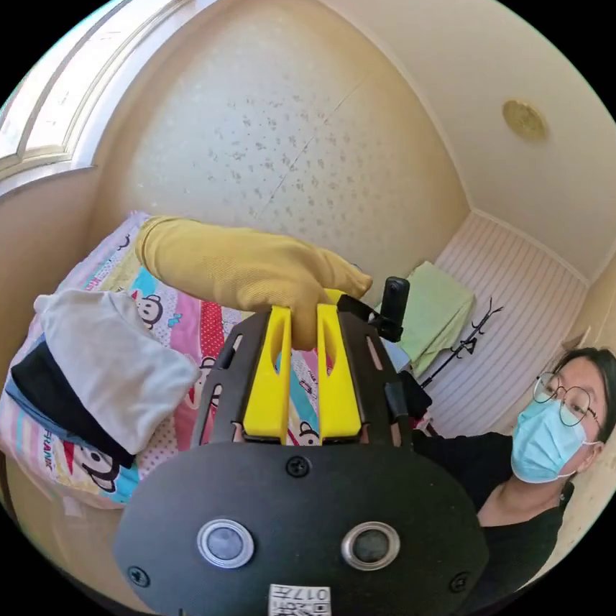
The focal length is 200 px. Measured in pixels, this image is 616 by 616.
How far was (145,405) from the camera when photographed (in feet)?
0.812

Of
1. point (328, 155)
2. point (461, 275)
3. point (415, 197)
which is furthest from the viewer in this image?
point (461, 275)

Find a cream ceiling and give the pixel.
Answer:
(505, 37)

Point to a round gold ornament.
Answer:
(524, 120)

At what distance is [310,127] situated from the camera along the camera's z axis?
1.064 meters

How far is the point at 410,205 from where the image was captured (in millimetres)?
1780

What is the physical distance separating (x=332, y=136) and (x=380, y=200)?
2.402ft

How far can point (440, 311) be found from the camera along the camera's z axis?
6.715 feet

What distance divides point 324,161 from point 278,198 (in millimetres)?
446

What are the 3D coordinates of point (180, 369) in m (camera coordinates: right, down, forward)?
(-0.232, 0.111, 0.318)

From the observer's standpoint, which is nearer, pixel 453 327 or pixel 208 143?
pixel 208 143

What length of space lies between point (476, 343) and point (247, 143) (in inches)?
115.97

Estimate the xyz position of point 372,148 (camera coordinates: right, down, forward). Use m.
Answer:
(0.519, -1.280, 1.285)

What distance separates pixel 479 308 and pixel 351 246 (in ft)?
5.883

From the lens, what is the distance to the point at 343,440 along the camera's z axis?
0.060m

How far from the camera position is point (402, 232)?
196.8 centimetres

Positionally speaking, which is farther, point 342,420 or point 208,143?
point 208,143

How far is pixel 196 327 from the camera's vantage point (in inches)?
26.92

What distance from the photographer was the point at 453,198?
1920 millimetres
